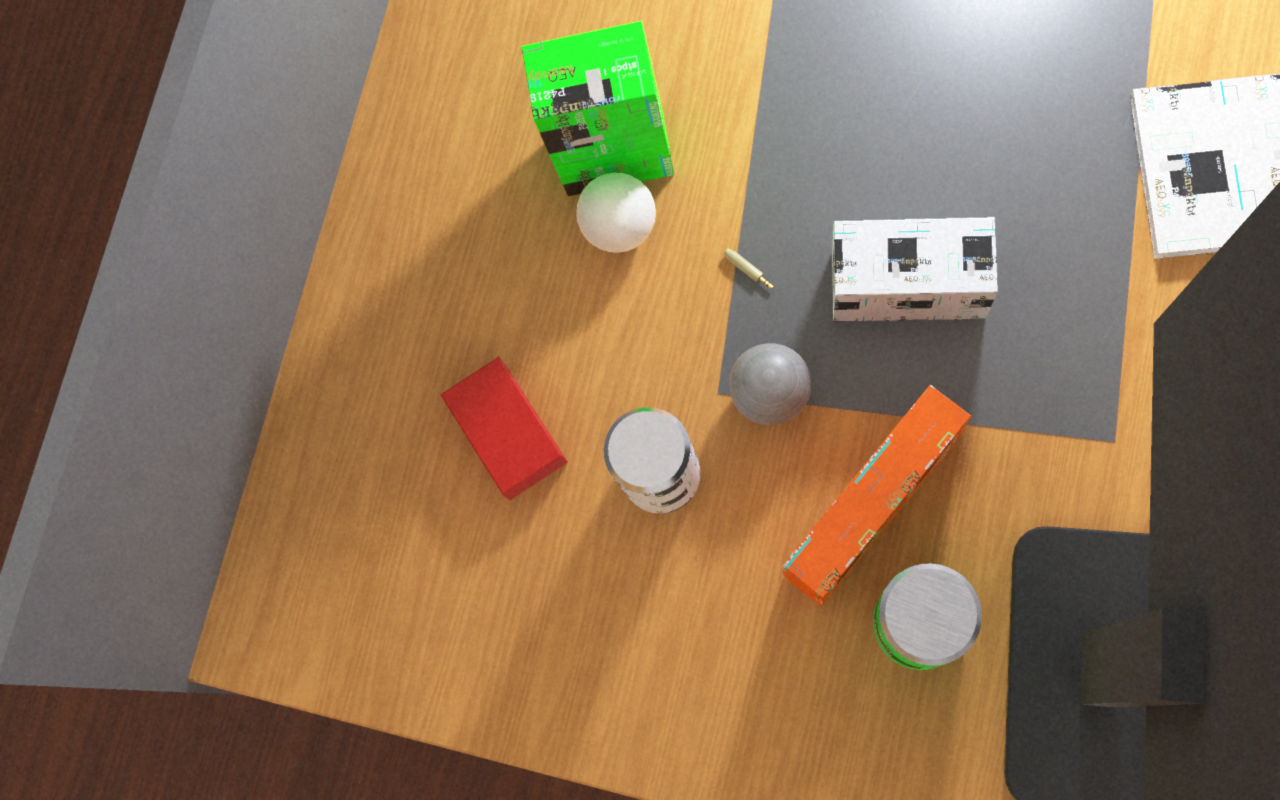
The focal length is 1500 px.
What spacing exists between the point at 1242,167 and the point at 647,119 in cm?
49.4

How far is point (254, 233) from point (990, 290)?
0.582 meters

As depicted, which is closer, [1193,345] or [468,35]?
[1193,345]

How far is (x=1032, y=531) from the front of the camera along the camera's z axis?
46.97 inches

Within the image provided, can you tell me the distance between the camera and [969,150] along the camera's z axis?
1.274 meters

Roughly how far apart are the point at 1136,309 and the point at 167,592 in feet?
2.671

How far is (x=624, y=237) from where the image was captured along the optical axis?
123.9cm

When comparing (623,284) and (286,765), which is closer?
(623,284)

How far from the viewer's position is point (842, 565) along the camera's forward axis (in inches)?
44.37

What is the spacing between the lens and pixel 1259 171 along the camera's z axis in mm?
1228

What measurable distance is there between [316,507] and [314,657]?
12.6cm

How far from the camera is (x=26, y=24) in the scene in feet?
7.082

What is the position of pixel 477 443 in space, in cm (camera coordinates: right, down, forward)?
(-13.4, 3.6, 123.3)

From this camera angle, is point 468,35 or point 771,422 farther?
point 468,35

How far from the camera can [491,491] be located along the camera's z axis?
1.257 m

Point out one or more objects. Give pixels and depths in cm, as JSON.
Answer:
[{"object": "plug", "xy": [746, 267], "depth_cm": 126.4}]

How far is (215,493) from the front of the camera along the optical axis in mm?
1224

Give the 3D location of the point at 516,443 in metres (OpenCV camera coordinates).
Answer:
(-0.101, 0.036, 1.229)
